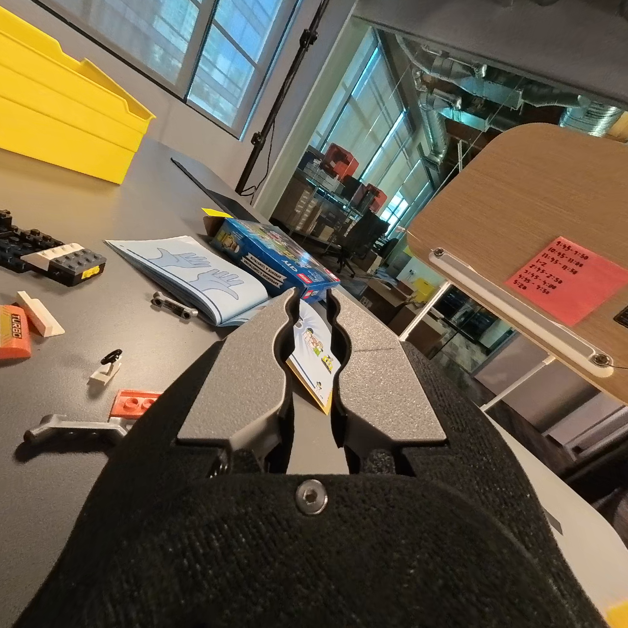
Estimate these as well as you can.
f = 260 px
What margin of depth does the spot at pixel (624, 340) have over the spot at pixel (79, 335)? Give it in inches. 3.7
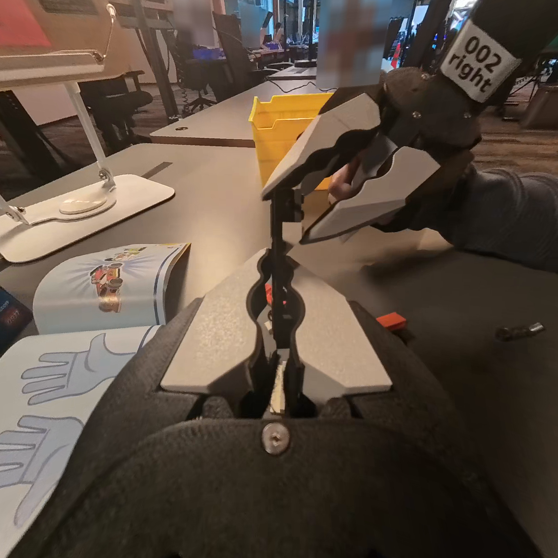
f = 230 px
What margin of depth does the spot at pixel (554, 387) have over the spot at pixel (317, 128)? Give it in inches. 0.9
